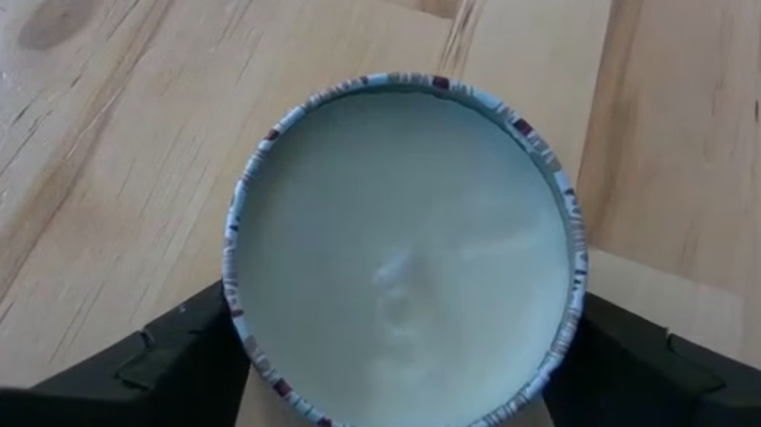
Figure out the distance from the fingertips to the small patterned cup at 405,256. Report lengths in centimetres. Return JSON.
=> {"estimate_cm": 2.6}
